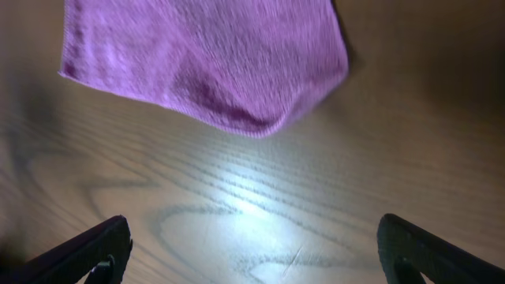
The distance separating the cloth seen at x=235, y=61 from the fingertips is 12.8 centimetres.
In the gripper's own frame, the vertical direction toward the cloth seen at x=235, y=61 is up.
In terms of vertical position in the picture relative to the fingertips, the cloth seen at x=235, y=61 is further up.
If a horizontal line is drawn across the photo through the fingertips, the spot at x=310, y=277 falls below it.
